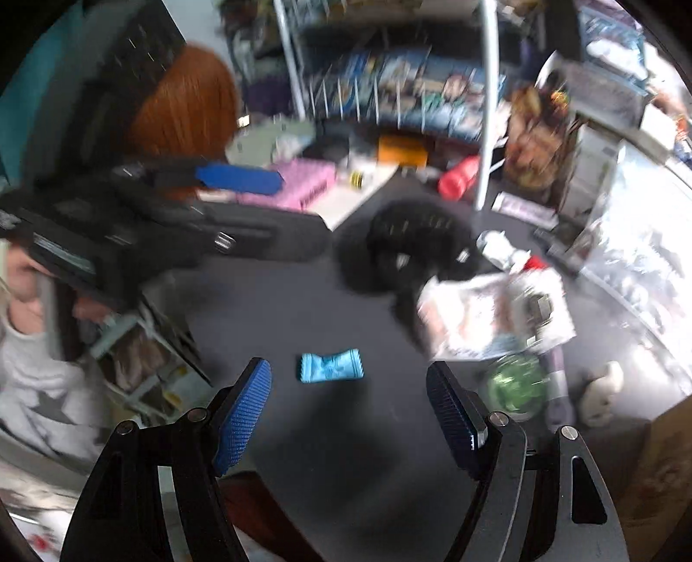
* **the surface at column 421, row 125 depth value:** 27.5 centimetres
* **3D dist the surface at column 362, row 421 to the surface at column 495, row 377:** 9.1 centimetres
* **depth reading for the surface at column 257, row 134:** 37.1 centimetres
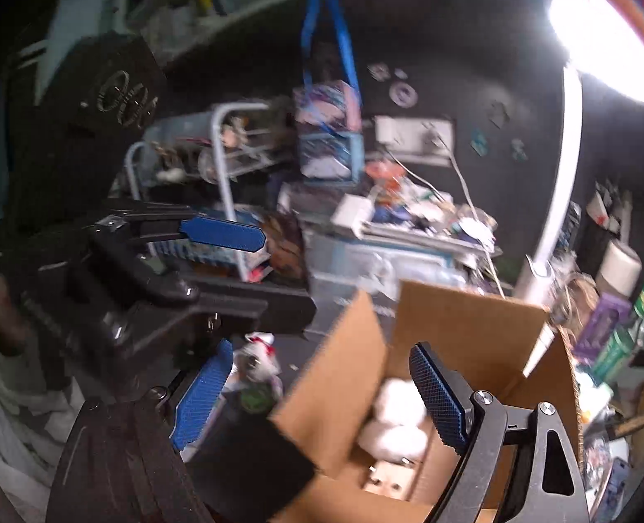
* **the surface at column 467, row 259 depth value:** 42.0 centimetres
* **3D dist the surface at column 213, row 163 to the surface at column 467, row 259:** 46.8 centimetres
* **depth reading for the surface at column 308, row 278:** 50.8 centimetres
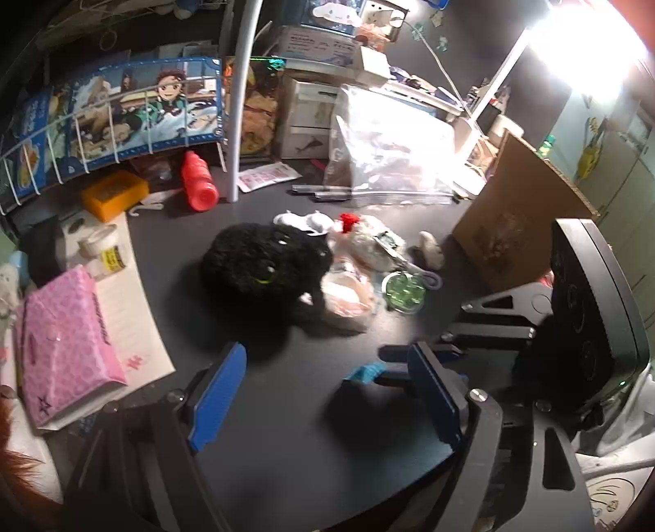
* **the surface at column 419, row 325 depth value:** 22.6 centimetres
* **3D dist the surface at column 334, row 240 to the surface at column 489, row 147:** 58.9 centimetres
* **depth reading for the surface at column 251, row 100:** 25.0 centimetres
